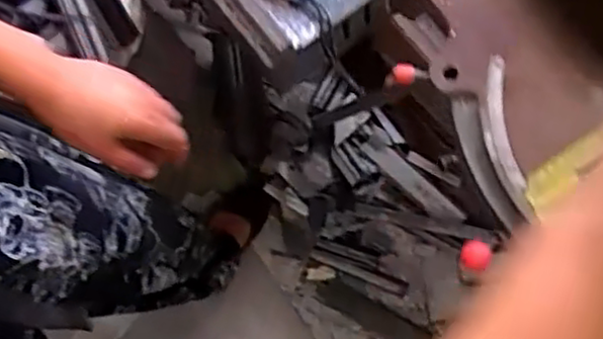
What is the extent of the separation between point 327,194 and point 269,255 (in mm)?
171

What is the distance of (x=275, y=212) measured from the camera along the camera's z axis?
140.3 centimetres

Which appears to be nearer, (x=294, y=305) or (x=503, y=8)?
(x=503, y=8)

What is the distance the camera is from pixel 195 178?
4.673 ft

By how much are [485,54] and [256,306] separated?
82.1 centimetres

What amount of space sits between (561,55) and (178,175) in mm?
898

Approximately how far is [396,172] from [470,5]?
603mm

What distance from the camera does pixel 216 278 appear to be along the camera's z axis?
4.081 ft

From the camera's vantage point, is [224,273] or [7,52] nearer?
[7,52]

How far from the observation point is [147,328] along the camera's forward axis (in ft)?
4.584

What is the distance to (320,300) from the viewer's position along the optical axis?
136.8 cm

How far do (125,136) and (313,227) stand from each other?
81.3cm

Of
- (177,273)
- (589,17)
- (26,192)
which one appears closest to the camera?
(26,192)

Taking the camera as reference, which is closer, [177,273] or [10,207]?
[10,207]

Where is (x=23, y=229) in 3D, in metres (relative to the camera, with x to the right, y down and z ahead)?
(-0.212, 0.047, 0.575)

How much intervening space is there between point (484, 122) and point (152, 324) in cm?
91.4

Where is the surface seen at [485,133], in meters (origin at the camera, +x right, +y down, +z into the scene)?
(0.186, -0.037, 0.692)

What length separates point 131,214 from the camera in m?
0.797

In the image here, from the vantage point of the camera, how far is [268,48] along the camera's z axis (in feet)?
2.436

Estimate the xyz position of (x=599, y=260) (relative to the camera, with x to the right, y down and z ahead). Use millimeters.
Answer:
(87, 26, 193)

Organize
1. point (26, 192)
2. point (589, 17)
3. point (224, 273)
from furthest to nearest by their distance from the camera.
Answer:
point (224, 273) > point (589, 17) > point (26, 192)

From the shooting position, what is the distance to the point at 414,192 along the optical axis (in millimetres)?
1306

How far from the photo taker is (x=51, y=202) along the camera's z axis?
2.056ft
